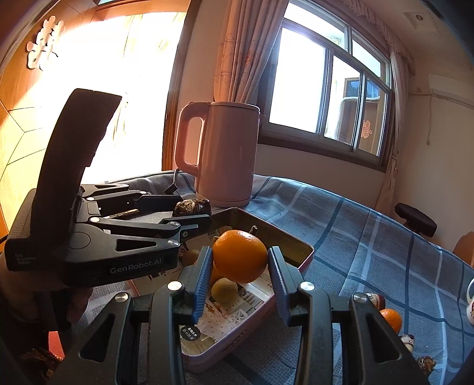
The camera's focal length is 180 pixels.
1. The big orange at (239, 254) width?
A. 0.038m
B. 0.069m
A. 0.038m
